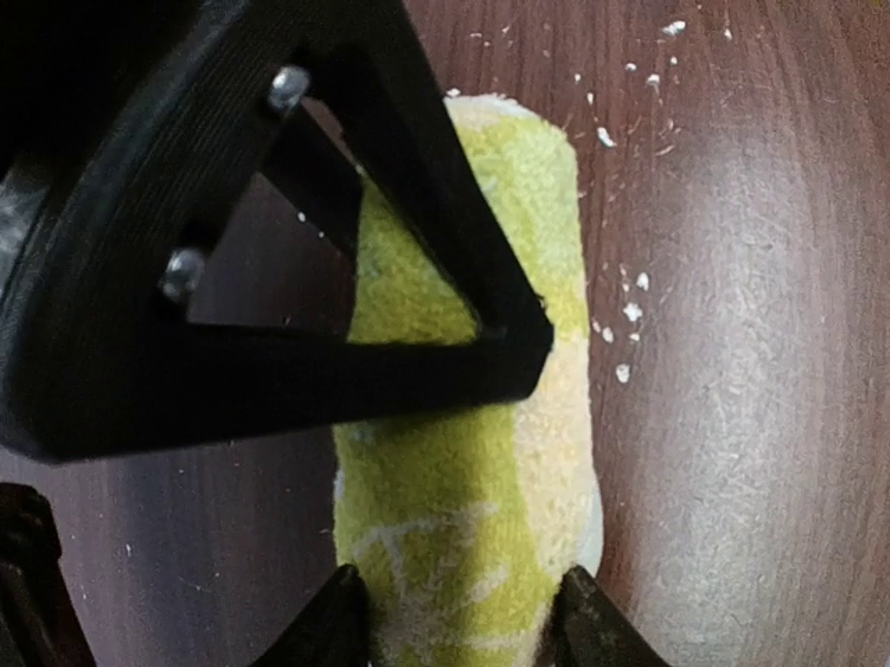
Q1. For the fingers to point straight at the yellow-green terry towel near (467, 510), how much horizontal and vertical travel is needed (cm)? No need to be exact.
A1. Right: 0 centimeters, up: 3 centimeters.

